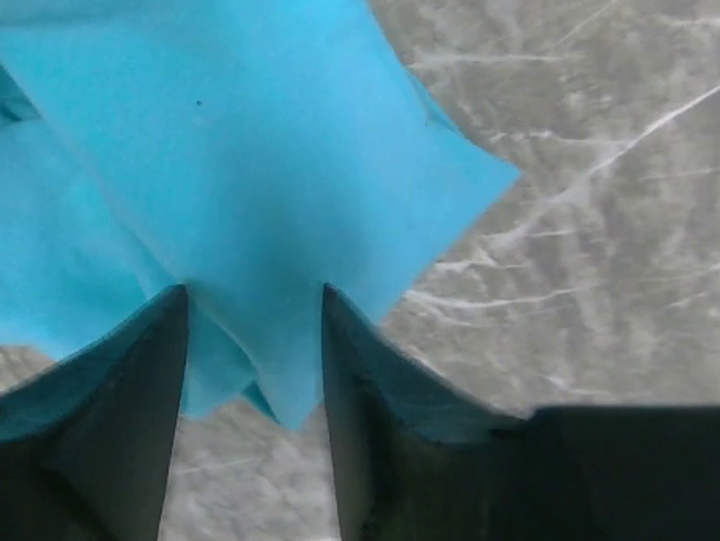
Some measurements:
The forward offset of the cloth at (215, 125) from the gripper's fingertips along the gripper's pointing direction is 3 centimeters.
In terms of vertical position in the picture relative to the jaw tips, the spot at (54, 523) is further down.
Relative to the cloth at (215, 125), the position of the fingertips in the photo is lower.
